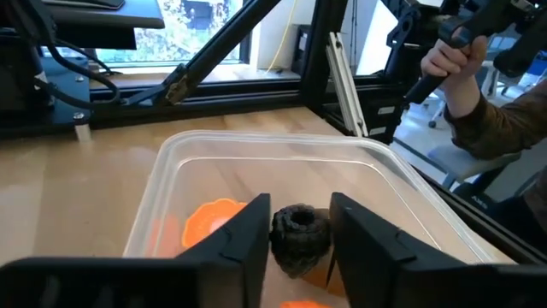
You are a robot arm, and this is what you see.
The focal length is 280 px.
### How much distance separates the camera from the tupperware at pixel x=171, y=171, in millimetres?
It's 162 millimetres away.

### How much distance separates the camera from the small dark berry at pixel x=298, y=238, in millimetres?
It's 95 millimetres away.

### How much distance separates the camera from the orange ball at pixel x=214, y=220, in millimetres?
It's 184 millimetres away.

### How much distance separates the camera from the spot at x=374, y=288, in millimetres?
It's 66 millimetres away.

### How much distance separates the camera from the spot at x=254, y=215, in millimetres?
It's 82 millimetres away.

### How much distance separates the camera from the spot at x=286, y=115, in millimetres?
It's 400 millimetres away.

